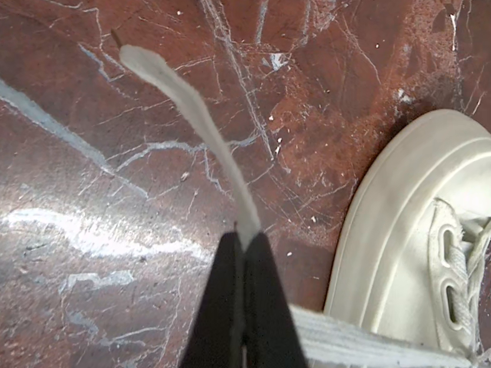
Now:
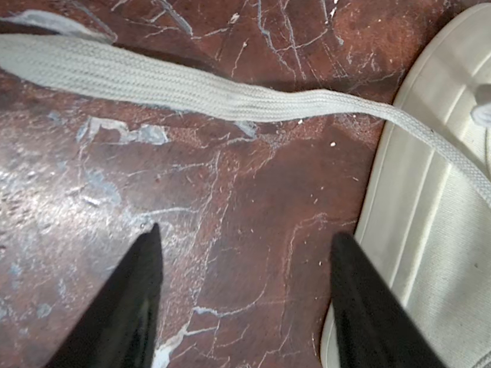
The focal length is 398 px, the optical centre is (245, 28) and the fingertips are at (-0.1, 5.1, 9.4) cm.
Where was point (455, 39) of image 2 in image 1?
[392, 163]
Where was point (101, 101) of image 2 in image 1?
[76, 261]
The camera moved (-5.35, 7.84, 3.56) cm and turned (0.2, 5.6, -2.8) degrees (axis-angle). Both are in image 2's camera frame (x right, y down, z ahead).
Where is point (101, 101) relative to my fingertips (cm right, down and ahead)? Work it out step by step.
Match in image 1: (76, 261)
Lens distortion: small, but non-square pixels can throw off triangulation
Depth: about 15.3 cm
Right of the camera: about -5.5 cm
Down from the camera: about 2.6 cm
From the fingertips = (right, down, depth) - fingertips = (-5.5, 2.6, 15.3) - (-0.1, 5.1, 9.4) = (-5.4, -2.5, 5.9) cm
Between the fingers? no
